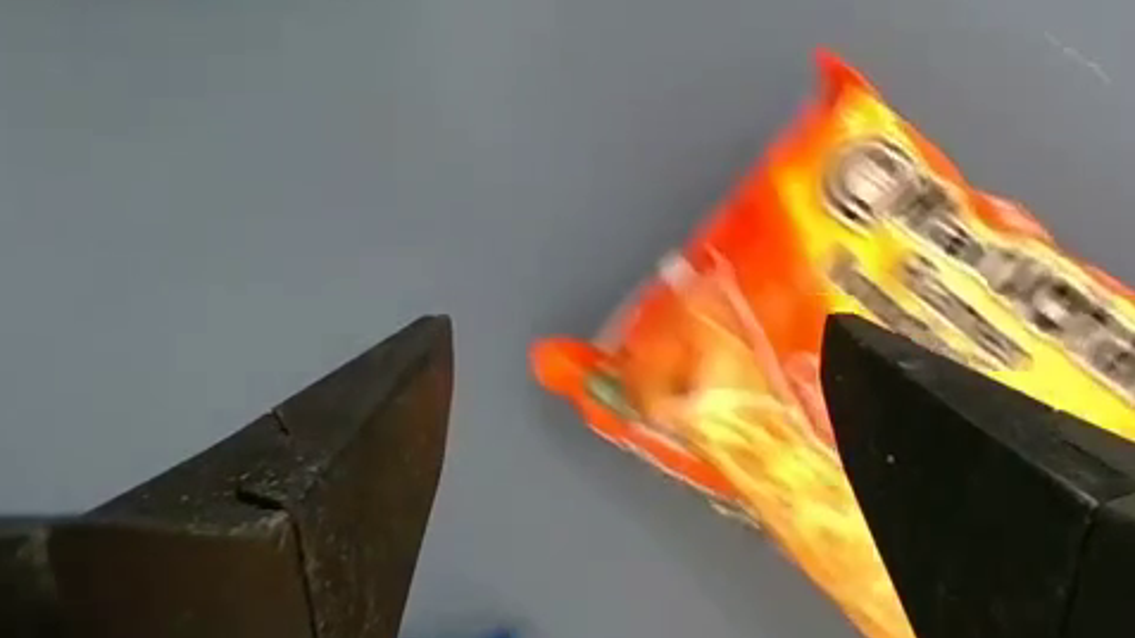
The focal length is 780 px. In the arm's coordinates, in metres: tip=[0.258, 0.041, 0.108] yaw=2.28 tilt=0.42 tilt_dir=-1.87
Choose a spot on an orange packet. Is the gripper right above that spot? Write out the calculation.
Orange packet: at (1041, 308)
Where the gripper would land: (703, 295)
Offset right in the picture ≈ 0.075 m
Offset up in the picture ≈ -0.001 m
Picture right, in the arm's axes = (cos(yaw), sin(yaw)) = (cos(2.28), sin(2.28)) = (-0.651, 0.759)
Picture up, in the arm's axes = (-sin(yaw), cos(yaw)) = (-0.759, -0.651)
Move = offset right · picture right + offset up · picture up = 0.075 · (-0.651, 0.759) + (-0.001) · (-0.759, -0.651) = (-0.048, 0.058) m
Goal = tip + move = (0.258, 0.041) + (-0.048, 0.058) = (0.210, 0.099) m
Length of the move = √((-0.048)² + 0.058²) = 0.075 m
Lined up (within 0.02 m)? 0.075 ≥ 0.02, so no
